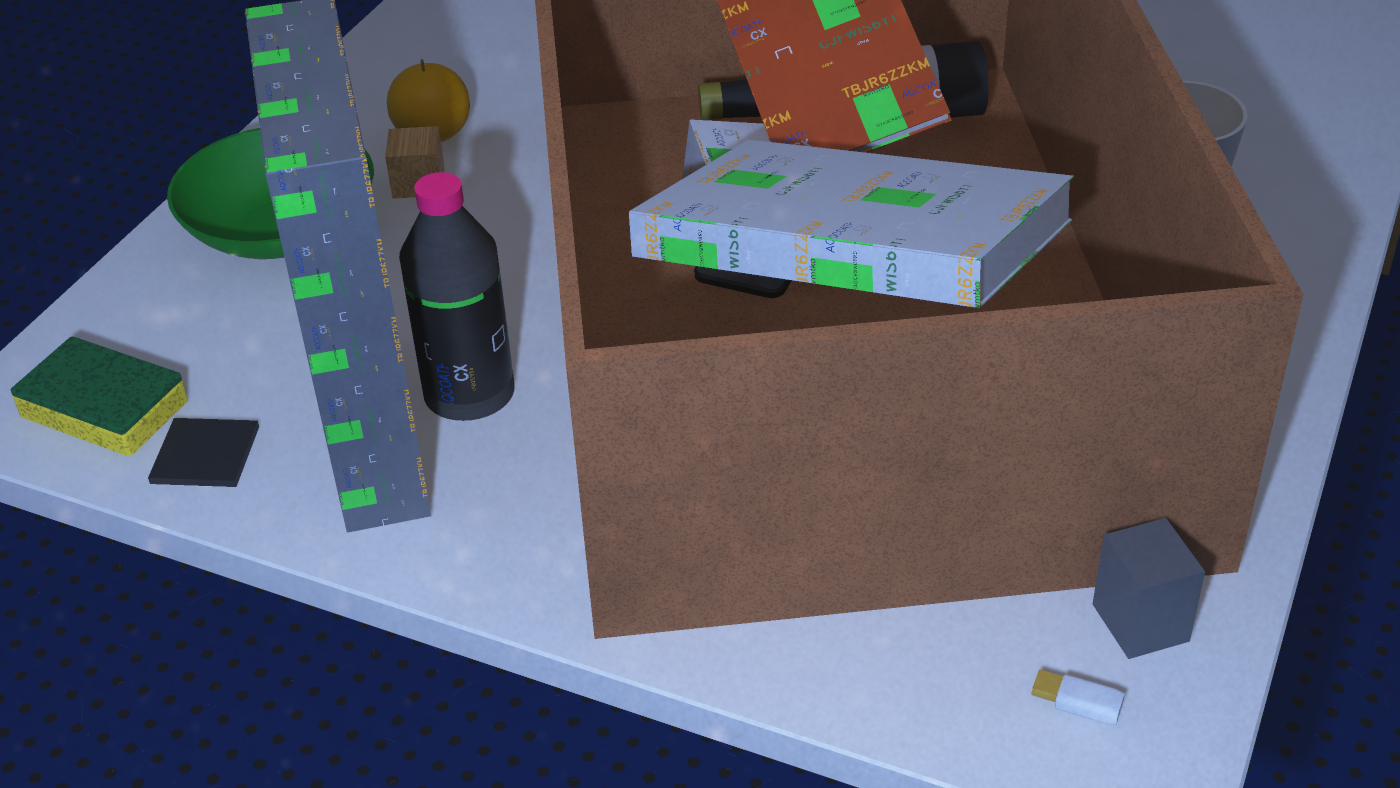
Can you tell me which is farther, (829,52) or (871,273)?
(829,52)

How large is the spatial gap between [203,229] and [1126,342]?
74.7 centimetres

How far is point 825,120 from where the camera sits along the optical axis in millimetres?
1257

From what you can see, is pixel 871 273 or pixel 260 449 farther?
pixel 260 449

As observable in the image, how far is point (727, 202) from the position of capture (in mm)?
1124

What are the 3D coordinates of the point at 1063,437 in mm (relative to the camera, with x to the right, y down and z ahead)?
(207, 25, 1055)

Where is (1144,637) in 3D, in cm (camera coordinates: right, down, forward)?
(26.2, 14.3, 109.1)

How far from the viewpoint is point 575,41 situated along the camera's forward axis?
59.97 inches

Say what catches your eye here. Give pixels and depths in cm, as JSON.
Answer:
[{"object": "box", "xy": [336, 260], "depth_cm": 105.9}, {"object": "block", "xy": [1147, 588], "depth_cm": 106.0}]

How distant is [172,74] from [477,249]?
1.854 m

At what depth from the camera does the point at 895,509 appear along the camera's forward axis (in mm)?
1079

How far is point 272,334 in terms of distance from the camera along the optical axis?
135.3cm

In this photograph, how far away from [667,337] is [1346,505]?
43.15 inches

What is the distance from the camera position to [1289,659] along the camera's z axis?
6.367ft

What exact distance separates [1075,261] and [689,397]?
48.5 cm

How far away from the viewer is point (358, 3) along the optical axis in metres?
3.027

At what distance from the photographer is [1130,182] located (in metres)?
1.257
